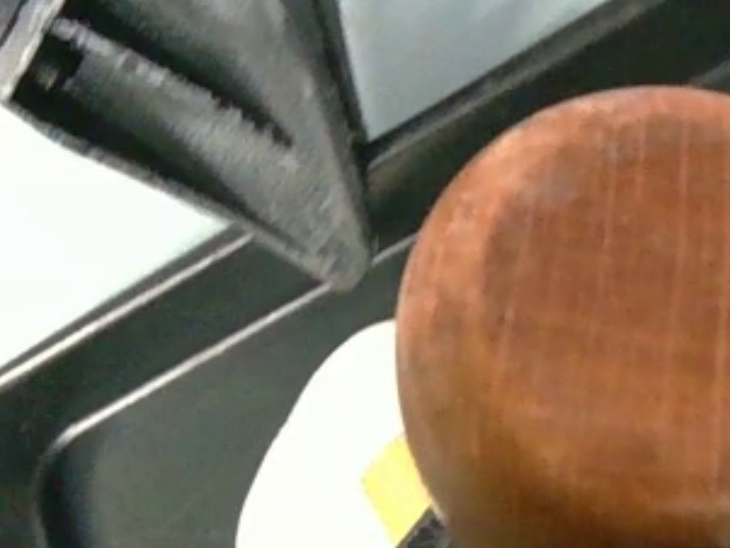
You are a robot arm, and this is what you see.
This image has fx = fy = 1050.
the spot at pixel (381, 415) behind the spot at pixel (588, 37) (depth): 4.3cm.
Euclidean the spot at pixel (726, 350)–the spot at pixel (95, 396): 26.1cm.
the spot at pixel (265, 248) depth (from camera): 26.0cm.
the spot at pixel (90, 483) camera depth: 31.0cm.
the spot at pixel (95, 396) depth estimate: 30.5cm.
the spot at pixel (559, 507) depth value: 6.4cm.
